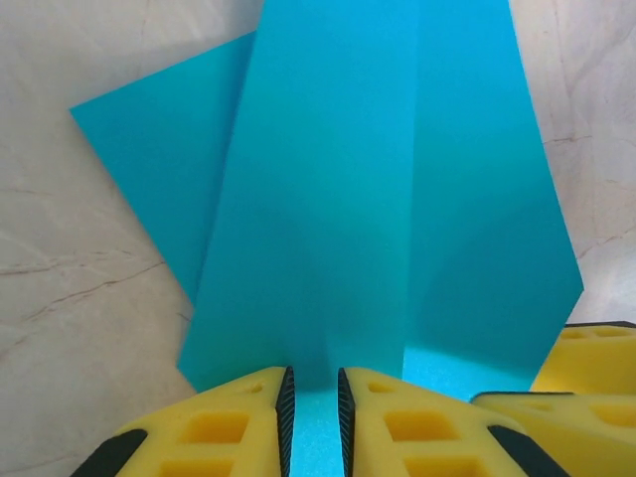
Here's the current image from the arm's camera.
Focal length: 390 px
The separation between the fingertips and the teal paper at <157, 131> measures 6.6 centimetres.
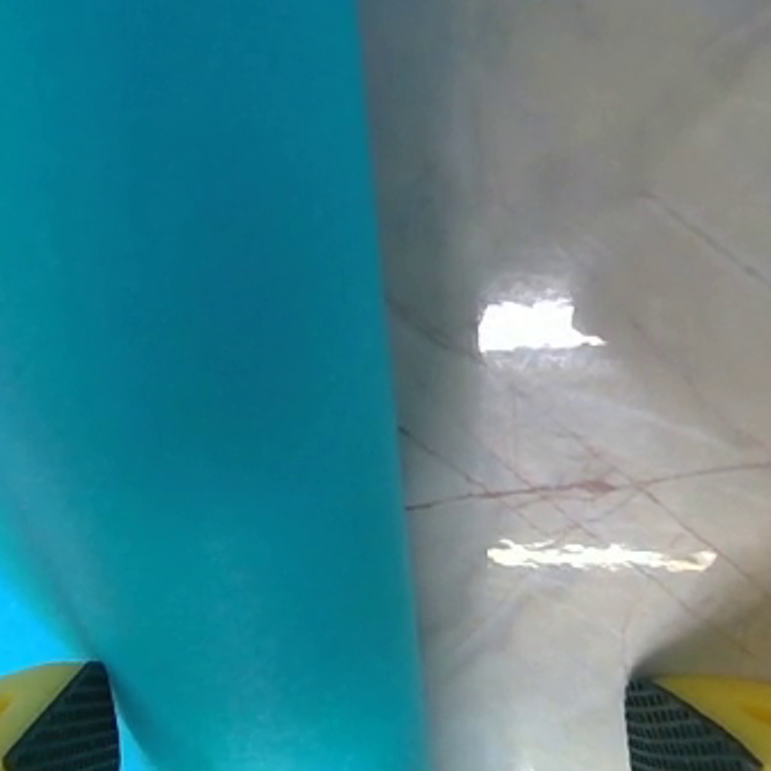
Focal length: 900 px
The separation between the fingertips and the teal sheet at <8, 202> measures 6.1 centimetres.
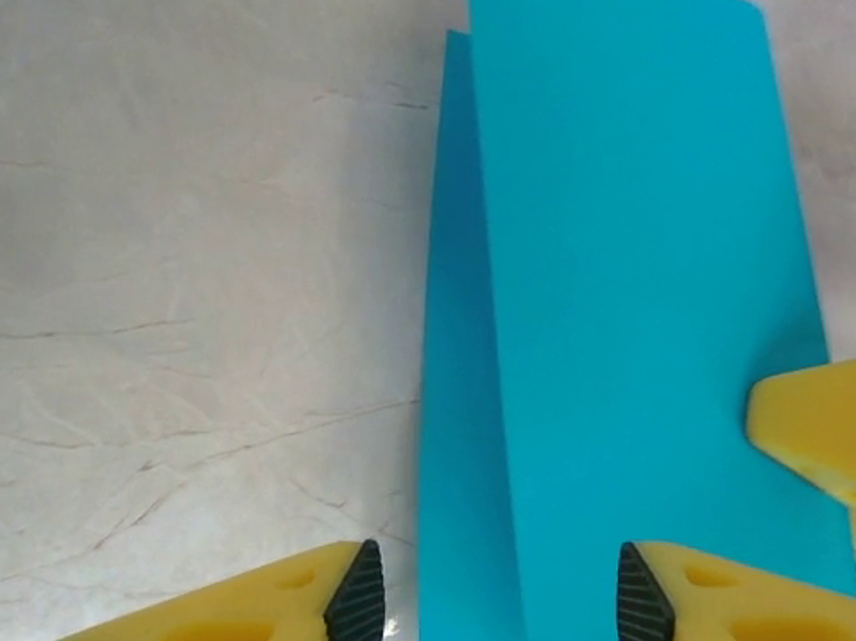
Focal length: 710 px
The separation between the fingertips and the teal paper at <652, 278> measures 9.2 centimetres.
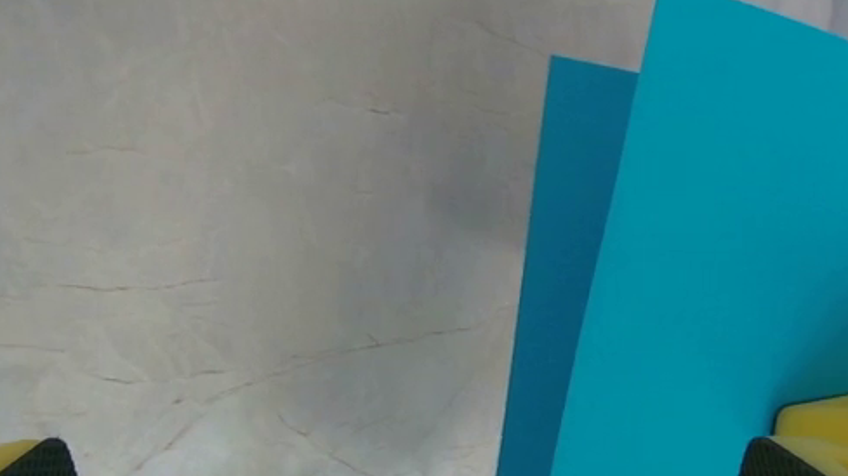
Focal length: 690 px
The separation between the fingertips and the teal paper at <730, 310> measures 10.5 centimetres.
